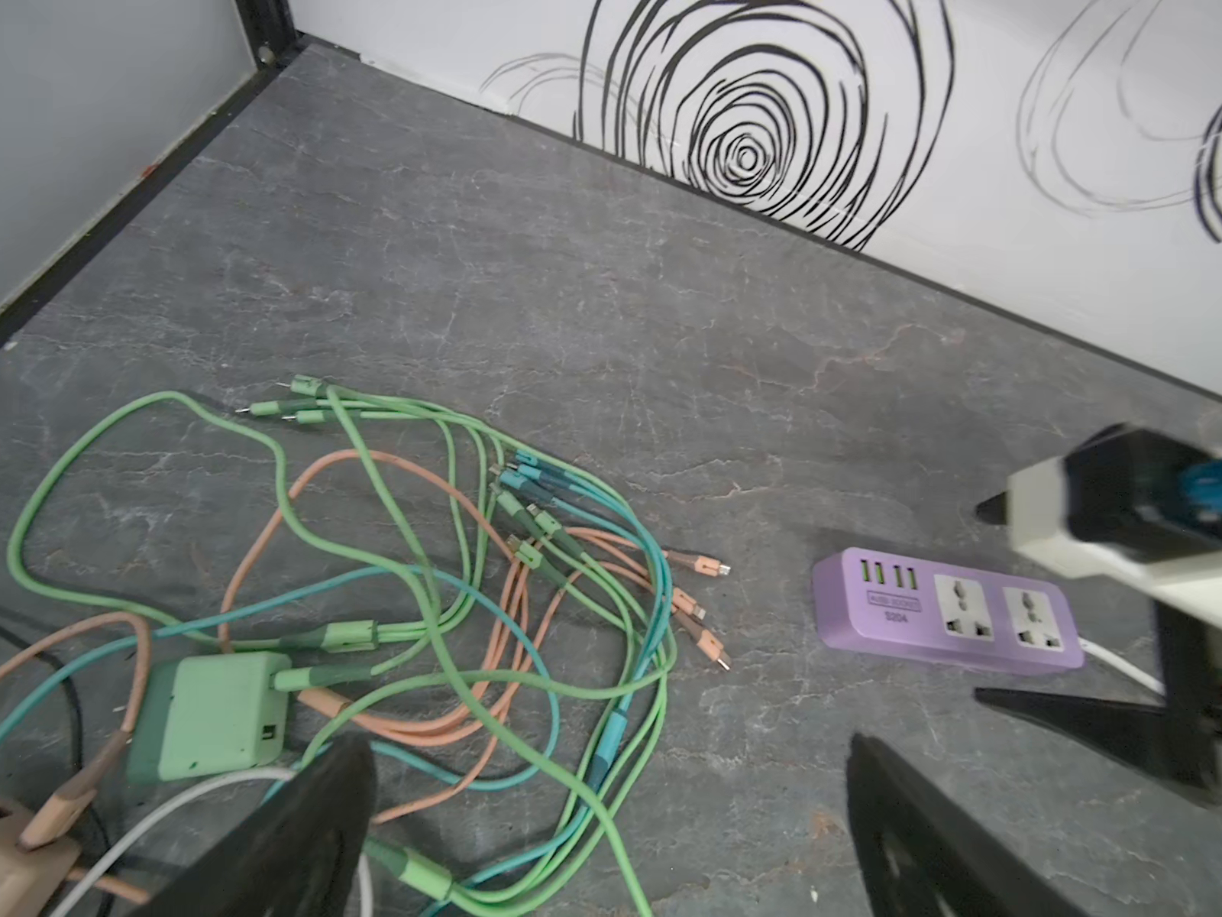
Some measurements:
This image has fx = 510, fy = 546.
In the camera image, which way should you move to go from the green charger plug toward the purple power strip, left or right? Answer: right
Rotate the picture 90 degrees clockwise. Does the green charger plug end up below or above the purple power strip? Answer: above
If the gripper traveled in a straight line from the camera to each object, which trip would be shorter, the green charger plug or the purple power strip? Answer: the green charger plug
